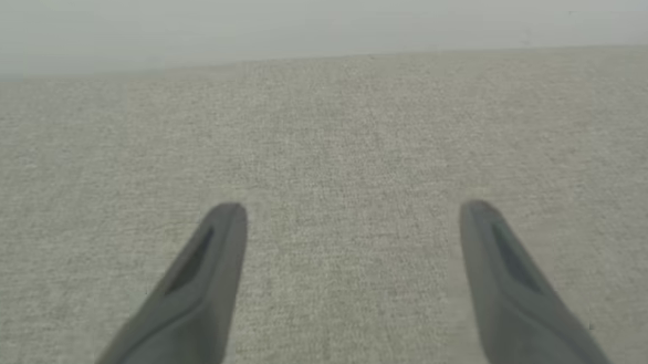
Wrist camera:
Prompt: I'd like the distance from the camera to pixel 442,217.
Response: 20.3 centimetres, roughly.

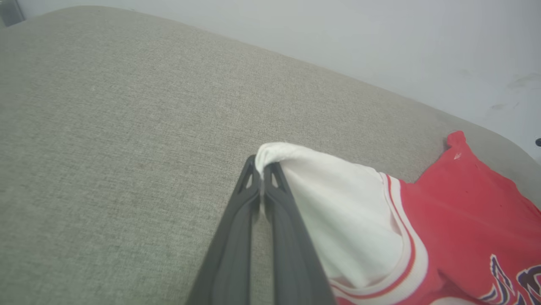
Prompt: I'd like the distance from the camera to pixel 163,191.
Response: 15.6 centimetres, roughly.

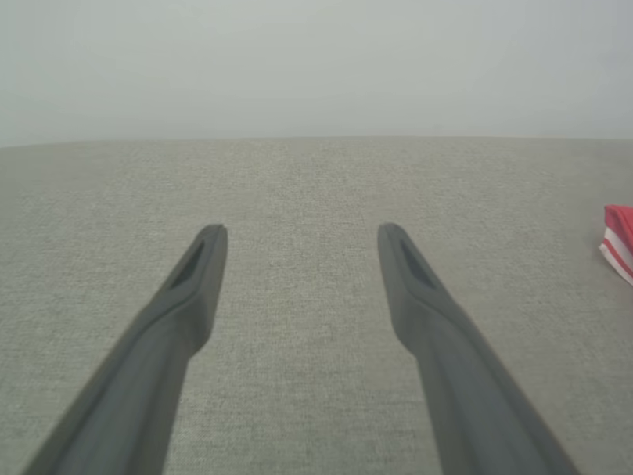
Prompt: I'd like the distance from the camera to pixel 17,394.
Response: 18.2 centimetres, roughly.

